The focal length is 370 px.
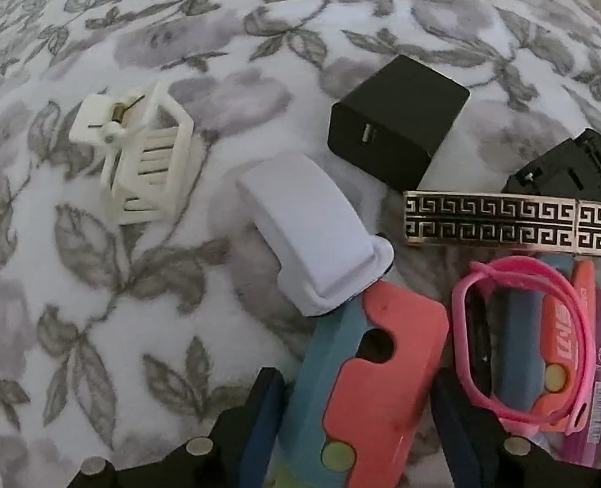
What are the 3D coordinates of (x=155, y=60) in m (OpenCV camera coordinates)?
(-0.085, -0.105, 0.180)

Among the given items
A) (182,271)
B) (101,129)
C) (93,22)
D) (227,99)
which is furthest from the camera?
(93,22)

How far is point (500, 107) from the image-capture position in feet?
0.540

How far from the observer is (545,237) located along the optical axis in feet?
0.347

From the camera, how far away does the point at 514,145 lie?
0.156 metres

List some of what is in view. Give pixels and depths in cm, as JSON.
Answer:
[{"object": "black charger", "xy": [398, 124], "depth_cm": 12.4}, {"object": "patterned gold bar", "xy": [505, 226], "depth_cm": 11.2}, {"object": "pink wristband", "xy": [523, 339], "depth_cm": 10.8}, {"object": "coral-and-blue toy knife", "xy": [368, 393], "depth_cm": 10.1}, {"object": "white toy chair", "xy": [135, 154], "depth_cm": 12.1}]

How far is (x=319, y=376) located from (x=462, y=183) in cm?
10.2

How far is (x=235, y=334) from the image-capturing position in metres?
0.127

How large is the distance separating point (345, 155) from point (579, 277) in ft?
0.352

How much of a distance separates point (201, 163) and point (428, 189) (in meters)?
0.098

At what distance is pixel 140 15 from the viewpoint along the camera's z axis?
0.205 metres

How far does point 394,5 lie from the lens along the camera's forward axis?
0.181 m

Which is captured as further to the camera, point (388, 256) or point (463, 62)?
point (463, 62)

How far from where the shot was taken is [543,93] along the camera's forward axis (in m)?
0.170

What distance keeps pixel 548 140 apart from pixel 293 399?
0.582 feet

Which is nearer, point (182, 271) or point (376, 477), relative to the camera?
point (376, 477)

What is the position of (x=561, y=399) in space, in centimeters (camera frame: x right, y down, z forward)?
(8.9, 5.2, 9.5)

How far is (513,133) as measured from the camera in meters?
0.158
